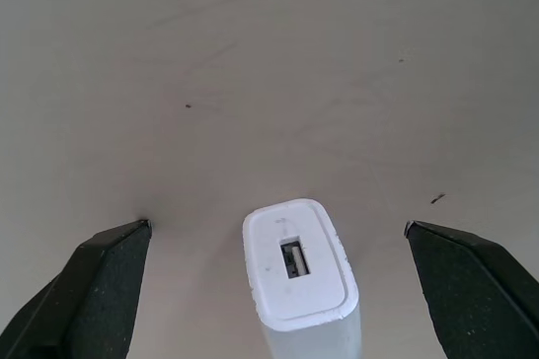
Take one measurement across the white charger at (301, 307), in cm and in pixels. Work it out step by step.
Actual size ≈ 2.3 cm
Edge pixels: (259, 319), (358, 292)
Size in pixels = √((358 − 259)² + (319 − 292)²) = 103 px
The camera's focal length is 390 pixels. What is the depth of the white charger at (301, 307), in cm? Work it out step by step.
Depth = focal length × actual size ÷ size in pixels = 390 × 2.3 ÷ 103 = 8.7 cm
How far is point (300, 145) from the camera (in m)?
0.098
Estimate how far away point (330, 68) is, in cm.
8.6
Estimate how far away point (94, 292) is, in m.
0.067
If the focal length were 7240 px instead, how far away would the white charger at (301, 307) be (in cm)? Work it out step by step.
Depth = focal length × actual size ÷ size in pixels = 7240 × 2.3 ÷ 103 = 161.7 cm
